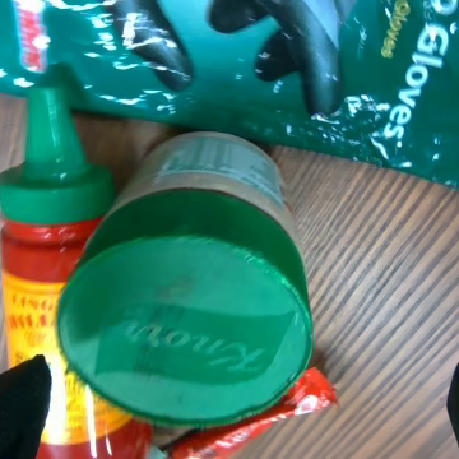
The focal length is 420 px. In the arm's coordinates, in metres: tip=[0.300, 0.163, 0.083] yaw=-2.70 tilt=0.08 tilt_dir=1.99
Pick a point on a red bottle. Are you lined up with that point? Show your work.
Red bottle: at (56, 191)
Going straight down, the gripper lands at: (251, 199)
Error right in the image ≈ -0.066 m
Error up in the image ≈ 0.019 m
Image right, in the arm's axes = (cos(yaw), sin(yaw)) = (cos(-2.70), sin(-2.70)) = (-0.904, -0.427)
Image up, in the arm's axes = (-sin(yaw), cos(yaw)) = (0.427, -0.904)
Move = error right * image right + error up * image up = -0.066 * (-0.904, -0.427) + 0.019 * (0.427, -0.904) = (0.068, 0.011) m
New position = tip + move = (0.300, 0.163) + (0.068, 0.011) = (0.368, 0.174) m
Distance to move = sqrt(0.068^2 + 0.011^2) = 0.069 m
Lined up (within 0.02 m)? 0.069 >= 0.02, so no
